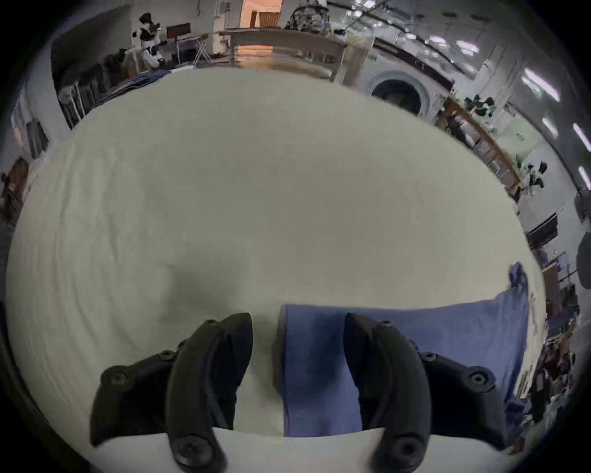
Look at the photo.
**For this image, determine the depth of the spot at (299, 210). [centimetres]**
16.0 centimetres

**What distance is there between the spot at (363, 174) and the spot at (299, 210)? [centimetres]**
10.0 centimetres

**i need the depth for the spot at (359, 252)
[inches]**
6.0 inches

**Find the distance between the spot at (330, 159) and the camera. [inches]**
7.6 inches

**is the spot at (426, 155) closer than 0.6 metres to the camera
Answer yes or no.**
yes

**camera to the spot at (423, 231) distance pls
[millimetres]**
174 millimetres

